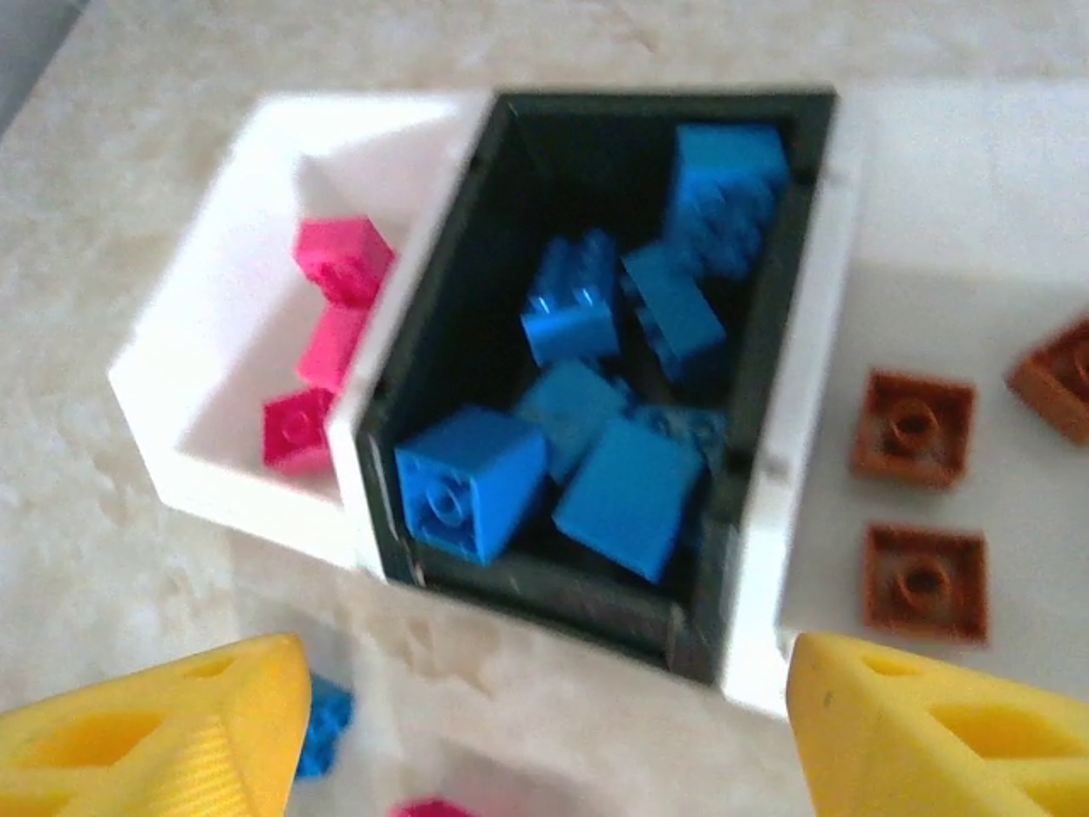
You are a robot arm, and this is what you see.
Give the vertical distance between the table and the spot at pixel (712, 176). About 7.6 cm.
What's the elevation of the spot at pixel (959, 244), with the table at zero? About 1.9 cm.
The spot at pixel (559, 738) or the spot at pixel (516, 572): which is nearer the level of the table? The spot at pixel (559, 738).
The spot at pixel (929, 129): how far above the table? About 7.3 cm.
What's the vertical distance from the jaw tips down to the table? About 15.2 cm.
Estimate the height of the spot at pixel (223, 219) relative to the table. About 7.2 cm.
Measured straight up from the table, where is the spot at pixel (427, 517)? About 4.9 cm.
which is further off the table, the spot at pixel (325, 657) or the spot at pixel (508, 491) The spot at pixel (508, 491).
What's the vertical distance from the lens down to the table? About 24.7 cm.
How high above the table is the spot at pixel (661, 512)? About 5.8 cm.
